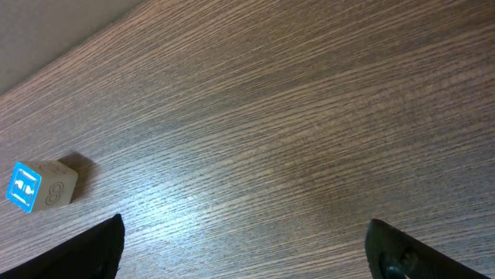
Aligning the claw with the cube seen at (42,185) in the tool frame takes 145 millimetres to the left and 33 millimetres down.
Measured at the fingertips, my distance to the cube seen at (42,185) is 166 millimetres.
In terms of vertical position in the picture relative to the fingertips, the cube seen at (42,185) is further up.
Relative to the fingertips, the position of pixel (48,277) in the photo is lower.
